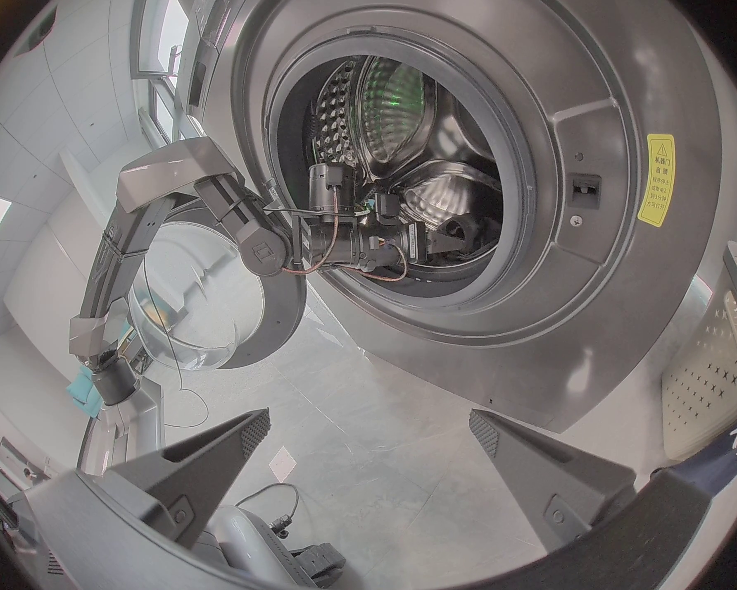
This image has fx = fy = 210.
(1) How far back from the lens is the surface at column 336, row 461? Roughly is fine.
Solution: 45 cm.
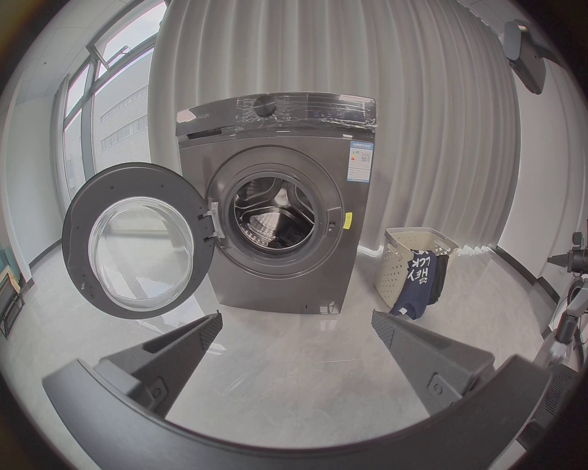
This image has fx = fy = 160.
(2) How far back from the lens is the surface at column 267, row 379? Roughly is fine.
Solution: 44 cm.
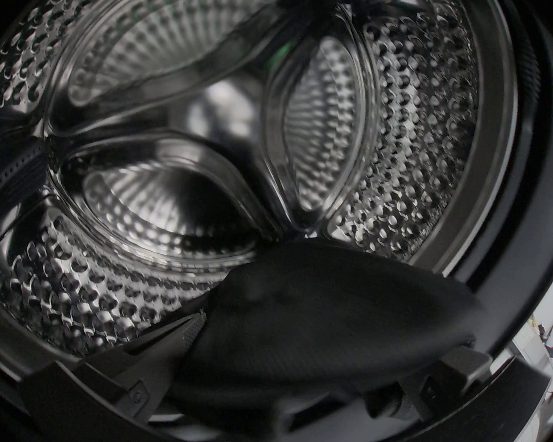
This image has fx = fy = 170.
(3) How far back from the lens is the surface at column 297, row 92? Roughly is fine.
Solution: 18 cm.
